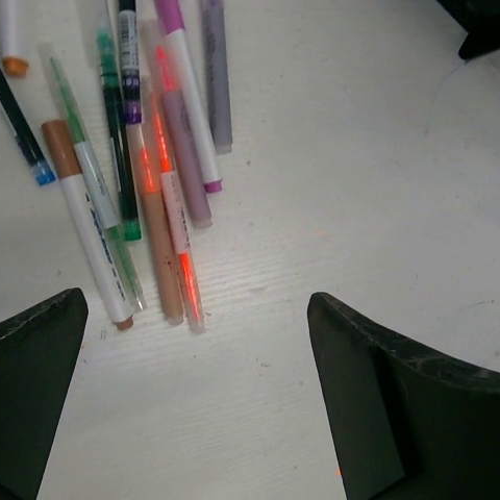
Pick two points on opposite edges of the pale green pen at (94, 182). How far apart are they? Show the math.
True size: about 15.6 cm
Endpoints: (44, 43), (141, 309)
Size in pixels = sqrt((141 - 44)^2 + (309 - 43)^2) = 283 px
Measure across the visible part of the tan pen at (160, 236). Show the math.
True size: about 12.2 cm
Endpoints: (138, 125), (178, 324)
Size in pixels = sqrt((178 - 138)^2 + (324 - 125)^2) = 203 px
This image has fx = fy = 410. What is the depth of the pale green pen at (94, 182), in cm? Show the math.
Distance = focal length * true size / size in pixels = 410 * 15.6 / 283 = 22.6 cm
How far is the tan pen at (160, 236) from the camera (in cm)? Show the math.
Distance = focal length * true size / size in pixels = 410 * 12.2 / 203 = 24.6 cm
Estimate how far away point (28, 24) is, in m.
0.212
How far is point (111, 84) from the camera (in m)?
0.222
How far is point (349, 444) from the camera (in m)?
0.106
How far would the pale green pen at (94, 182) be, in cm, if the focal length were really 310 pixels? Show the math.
Distance = focal length * true size / size in pixels = 310 * 15.6 / 283 = 17.1 cm
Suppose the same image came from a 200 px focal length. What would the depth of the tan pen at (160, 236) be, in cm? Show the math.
Distance = focal length * true size / size in pixels = 200 * 12.2 / 203 = 12.0 cm
